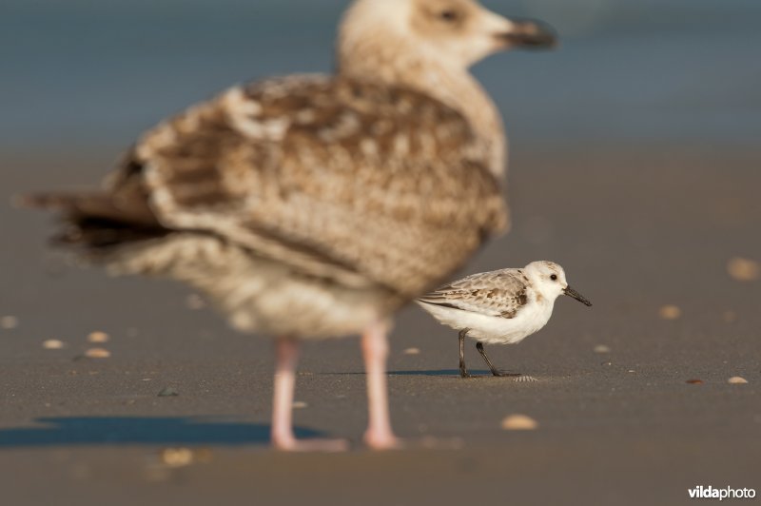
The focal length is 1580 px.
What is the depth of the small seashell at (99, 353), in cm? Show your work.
Edges: (84, 352), (110, 352)
Real span ≈ 17.0 cm
Span in the image = 110 − 84 = 26 px
Depth = focal length × real span ÷ span in the image = 1580 × 17.0 ÷ 26 = 1033.1 cm
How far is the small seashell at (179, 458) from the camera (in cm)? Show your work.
Edges: (160, 457), (194, 456)
Real span ≈ 14.4 cm
Span in the image = √((194 − 160)² + (457 − 456)²) = 34 px
Depth = focal length × real span ÷ span in the image = 1580 × 14.4 ÷ 34 = 669.2 cm
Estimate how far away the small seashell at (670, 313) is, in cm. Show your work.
Edges: (659, 312), (681, 312)
Real span ≈ 16.6 cm
Span in the image = 681 − 659 = 22 px
Depth = focal length × real span ÷ span in the image = 1580 × 16.6 ÷ 22 = 1192.2 cm
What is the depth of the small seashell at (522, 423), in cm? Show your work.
Edges: (501, 423), (537, 423)
Real span ≈ 17.1 cm
Span in the image = 537 − 501 = 36 px
Depth = focal length × real span ÷ span in the image = 1580 × 17.1 ÷ 36 = 750.5 cm
